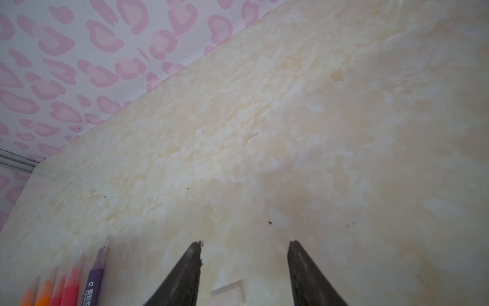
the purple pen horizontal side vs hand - left
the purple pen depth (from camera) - 23.4 centimeters
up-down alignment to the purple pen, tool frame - 16.4 centimeters down
